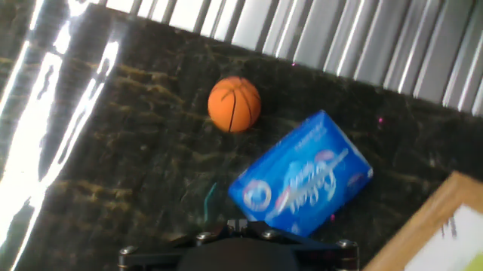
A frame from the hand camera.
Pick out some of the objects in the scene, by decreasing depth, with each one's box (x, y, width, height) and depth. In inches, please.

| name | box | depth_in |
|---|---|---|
| wooden framed board | [364, 172, 119, 99] | 15.2 |
| blue tissue pack | [229, 111, 144, 125] | 14.5 |
| orange mini basketball | [208, 76, 53, 56] | 14.3 |

